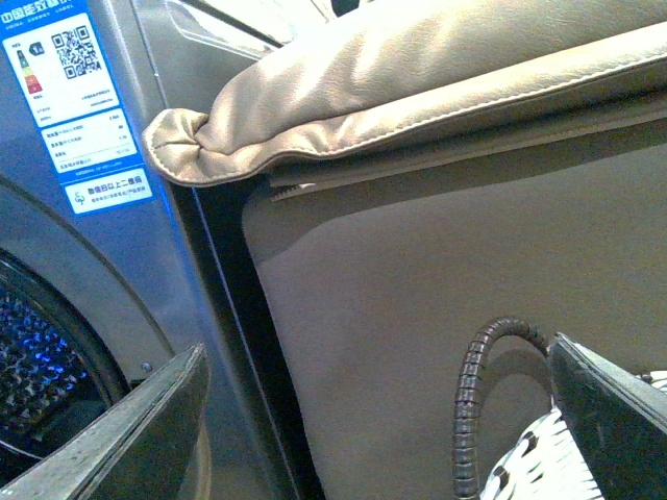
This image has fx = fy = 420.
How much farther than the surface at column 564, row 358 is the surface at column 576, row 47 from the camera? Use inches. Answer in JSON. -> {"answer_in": 4.9}
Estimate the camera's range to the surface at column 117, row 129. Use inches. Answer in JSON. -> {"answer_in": 10.2}
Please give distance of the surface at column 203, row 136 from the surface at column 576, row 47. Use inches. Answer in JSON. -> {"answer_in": 8.5}
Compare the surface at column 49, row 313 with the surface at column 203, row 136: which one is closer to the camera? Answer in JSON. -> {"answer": "surface at column 203, row 136"}
